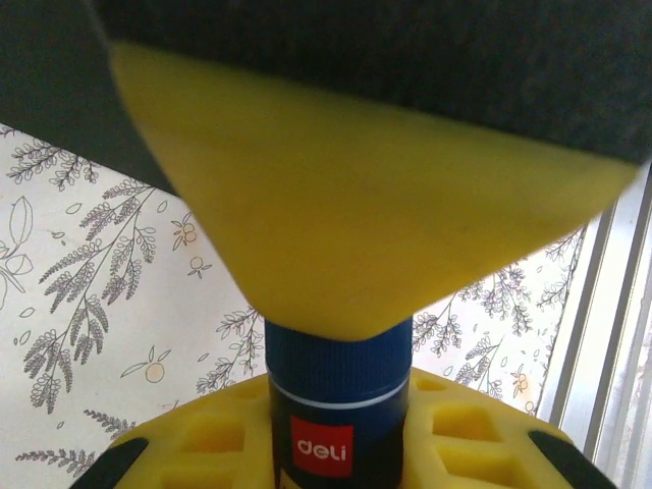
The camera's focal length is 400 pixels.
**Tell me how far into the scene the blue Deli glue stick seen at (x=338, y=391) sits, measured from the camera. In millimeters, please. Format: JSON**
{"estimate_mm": 61}

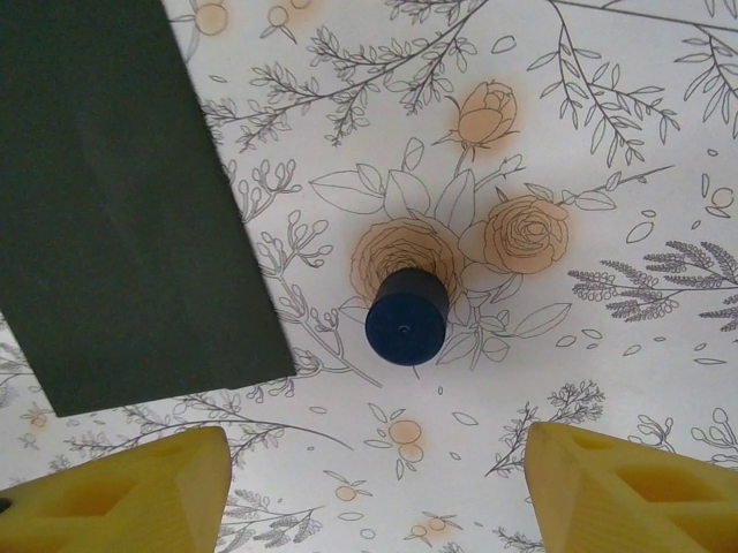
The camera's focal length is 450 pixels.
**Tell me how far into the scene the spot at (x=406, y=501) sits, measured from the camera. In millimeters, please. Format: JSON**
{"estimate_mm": 187}

